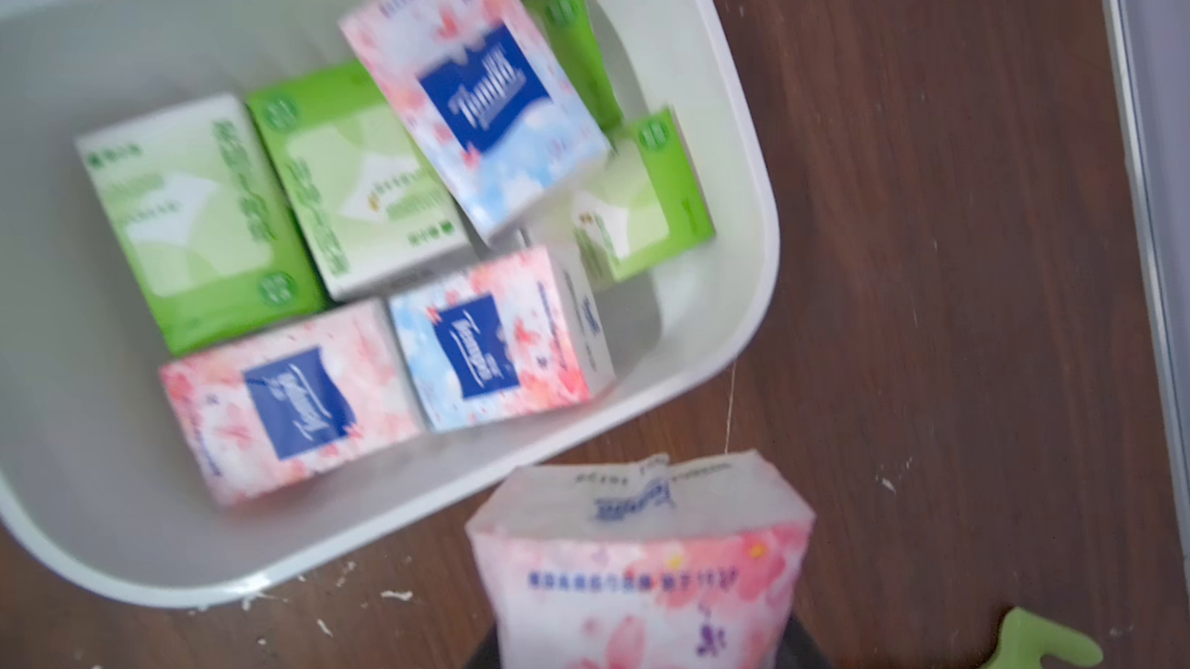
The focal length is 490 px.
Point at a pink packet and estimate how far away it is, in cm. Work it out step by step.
Pixel: (638, 564)
Edges: (496, 615), (788, 615)
Span in the image = 788 - 496 = 292 px
True span ~ 4.2 cm
Distance from the camera = focal length * true span / span in the image = 490 * 4.2 / 292 = 7.0 cm
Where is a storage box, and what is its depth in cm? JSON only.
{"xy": [36, 347], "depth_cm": 16.1}
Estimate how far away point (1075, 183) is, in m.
0.30
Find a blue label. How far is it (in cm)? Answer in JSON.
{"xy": [301, 404], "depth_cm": 17.7}
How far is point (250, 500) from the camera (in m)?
0.18
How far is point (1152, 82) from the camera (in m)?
0.28
